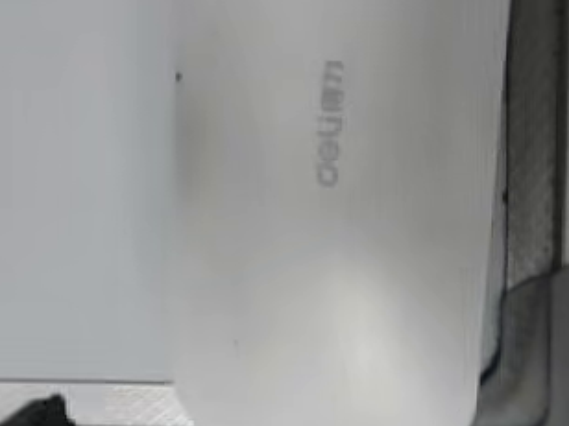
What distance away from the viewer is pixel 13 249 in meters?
0.222

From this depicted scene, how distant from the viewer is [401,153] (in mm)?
166

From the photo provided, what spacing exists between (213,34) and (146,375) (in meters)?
0.089

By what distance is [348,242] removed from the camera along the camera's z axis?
0.169 m

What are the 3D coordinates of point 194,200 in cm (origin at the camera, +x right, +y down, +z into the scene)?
(-1.7, -0.2, 17.1)

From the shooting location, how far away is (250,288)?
0.171 meters

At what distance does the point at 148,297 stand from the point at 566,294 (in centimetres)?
9.6

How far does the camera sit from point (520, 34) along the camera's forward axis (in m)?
0.188

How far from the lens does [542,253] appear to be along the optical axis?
19.3cm

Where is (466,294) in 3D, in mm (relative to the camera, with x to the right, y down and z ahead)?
(34, 15, 165)

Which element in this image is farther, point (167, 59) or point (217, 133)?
point (167, 59)

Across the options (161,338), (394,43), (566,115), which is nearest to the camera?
(394,43)

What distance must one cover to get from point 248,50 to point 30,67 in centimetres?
7.1

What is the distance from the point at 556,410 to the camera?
0.621 feet

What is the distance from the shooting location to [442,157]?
0.165m

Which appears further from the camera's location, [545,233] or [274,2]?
[545,233]

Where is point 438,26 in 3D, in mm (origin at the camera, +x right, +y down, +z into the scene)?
(28, -33, 164)

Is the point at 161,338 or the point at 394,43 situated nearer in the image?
the point at 394,43

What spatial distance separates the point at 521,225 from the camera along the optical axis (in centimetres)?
19.3

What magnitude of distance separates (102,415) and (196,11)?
0.104 meters

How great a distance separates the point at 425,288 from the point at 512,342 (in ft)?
0.127

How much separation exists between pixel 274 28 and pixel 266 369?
6.4cm

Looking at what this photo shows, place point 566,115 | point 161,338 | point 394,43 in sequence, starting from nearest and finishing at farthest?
point 394,43, point 566,115, point 161,338
